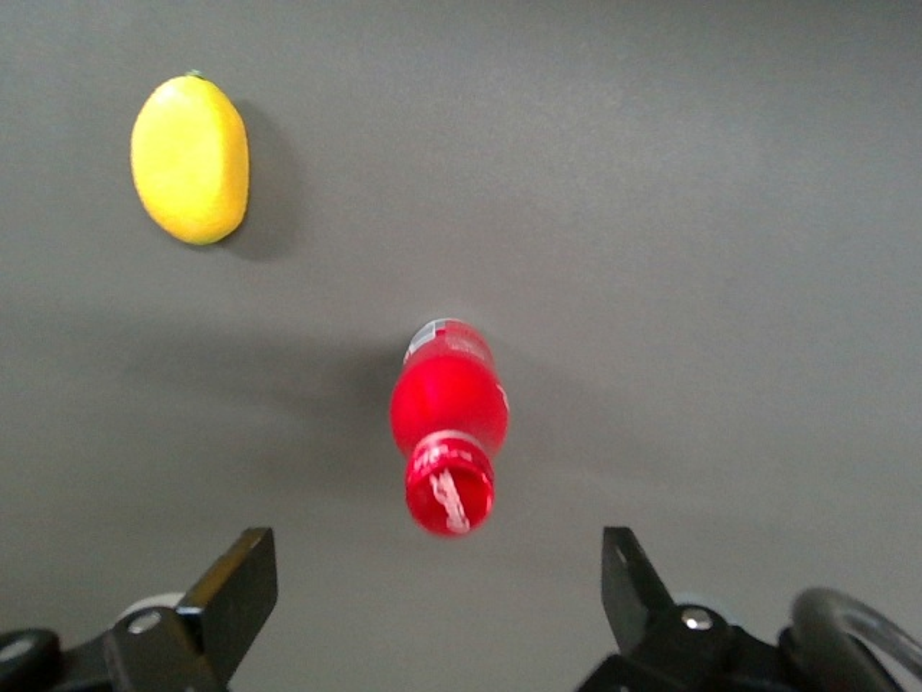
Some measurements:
**Question:** The arm sets a ruler down so it separates the bottle near [448, 423] from the yellow lemon-like fruit near [192, 157]. Which side of the ruler is the yellow lemon-like fruit near [192, 157] on in the image, left or right?
**Answer:** left

**Question:** Looking from the camera, where would a wedge on the bottle near [448, 423] stop it from drifting sideways into the yellow lemon-like fruit near [192, 157], left or right?
**Answer:** left

**Question:** Which has less clearance from the photo's top edge, the yellow lemon-like fruit near [192, 157] or the bottle near [448, 423]?
**Answer:** the yellow lemon-like fruit

